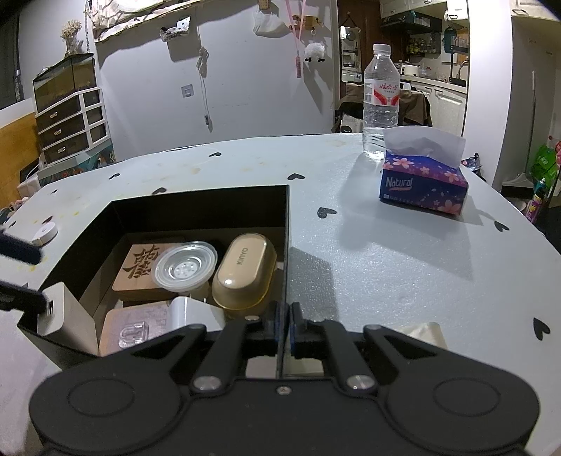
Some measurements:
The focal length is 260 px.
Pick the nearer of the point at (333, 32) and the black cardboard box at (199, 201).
The black cardboard box at (199, 201).
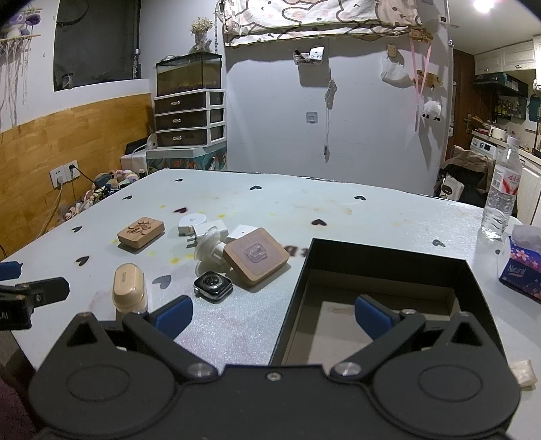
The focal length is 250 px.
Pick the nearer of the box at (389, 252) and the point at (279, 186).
The box at (389, 252).
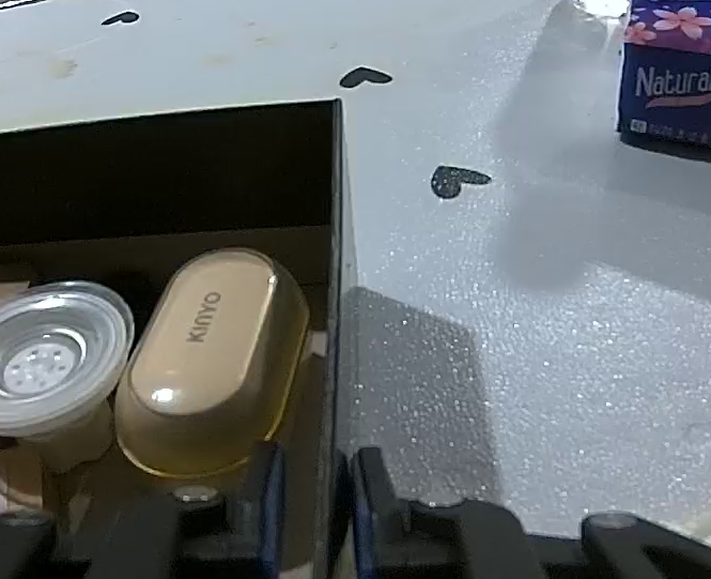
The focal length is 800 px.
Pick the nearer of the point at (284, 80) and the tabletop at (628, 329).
The tabletop at (628, 329).
